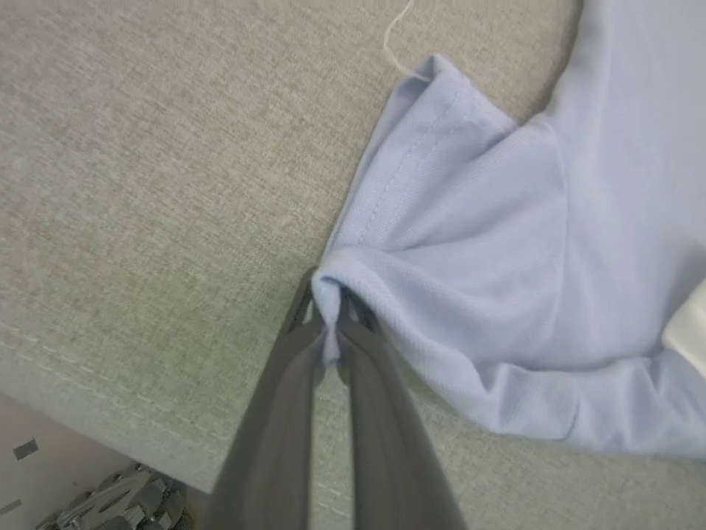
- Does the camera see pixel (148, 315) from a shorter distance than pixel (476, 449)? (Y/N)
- Y
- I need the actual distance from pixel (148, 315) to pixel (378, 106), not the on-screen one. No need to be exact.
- 11 cm
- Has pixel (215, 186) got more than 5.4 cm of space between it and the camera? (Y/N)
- Y
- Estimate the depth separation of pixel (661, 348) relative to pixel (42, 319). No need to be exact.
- 8 cm
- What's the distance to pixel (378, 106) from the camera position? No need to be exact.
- 14 cm
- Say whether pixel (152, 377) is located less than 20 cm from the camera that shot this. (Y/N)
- Y
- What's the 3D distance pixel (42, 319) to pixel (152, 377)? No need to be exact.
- 4 cm
